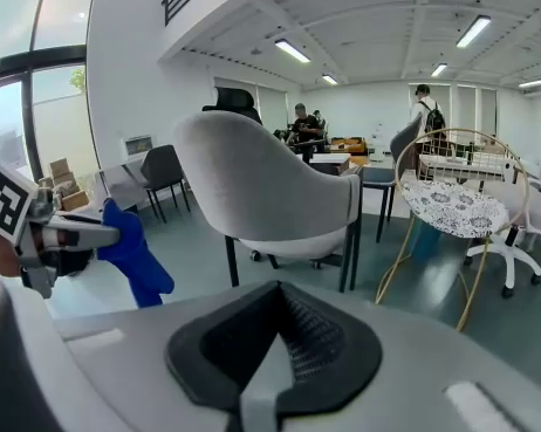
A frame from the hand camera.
farther of the point at column 403, row 269 and the point at column 368, row 134	point at column 368, row 134
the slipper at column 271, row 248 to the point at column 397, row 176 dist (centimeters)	Not visible.
cloth pixel	column 136, row 259
depth to the chair at column 271, row 189 (centimeters)	30
